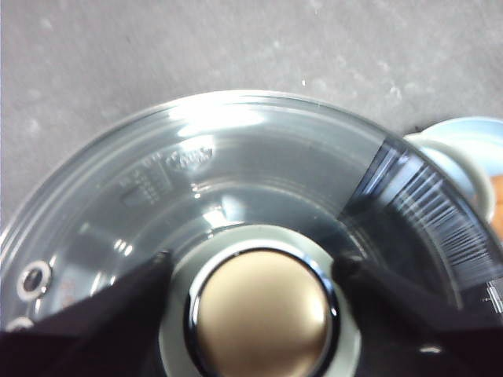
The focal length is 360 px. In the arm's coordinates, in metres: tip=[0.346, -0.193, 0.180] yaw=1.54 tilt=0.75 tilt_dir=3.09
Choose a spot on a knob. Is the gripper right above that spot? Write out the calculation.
Knob: pixel (261, 315)
Where the gripper would land: (257, 260)
Gap right in the image ≈ 0.001 m
Gap up in the image ≈ -0.020 m
Image right, in the arm's axes = (cos(yaw), sin(yaw)) = (cos(1.54), sin(1.54)) = (0.031, 1.000)
Image up, in the arm's axes = (-sin(yaw), cos(yaw)) = (-1.000, 0.031)
Move = gap right × image right + gap up × image up = 0.001 × (0.031, 1.000) + (-0.020) × (-1.000, 0.031) = (0.020, 0.000) m
Target = tip + move = (0.346, -0.193) + (0.020, 0.000) = (0.366, -0.193) m
Distance to move = √(0.020² + 0.000²) = 0.02000 m
Lined up (within 0.02 m)? 0.02000 ≥ 0.02, so no
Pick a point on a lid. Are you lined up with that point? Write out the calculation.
Lid: pixel (236, 181)
Where the gripper would land: (257, 260)
Gap right in the image ≈ -0.012 m
Gap up in the image ≈ 0.066 m
Image right, in the arm's axes = (cos(yaw), sin(yaw)) = (cos(1.54), sin(1.54)) = (0.031, 1.000)
Image up, in the arm's axes = (-sin(yaw), cos(yaw)) = (-1.000, 0.031)
Move = gap right × image right + gap up × image up = -0.012 × (0.031, 1.000) + 0.066 × (-1.000, 0.031) = (-0.066, -0.010) m
Target = tip + move = (0.346, -0.193) + (-0.066, -0.010) = (0.280, -0.203) m
Distance to move = √((-0.066)² + (-0.010)²) = 0.067 m
Lined up (within 0.02 m)? 0.067 ≥ 0.02, so no
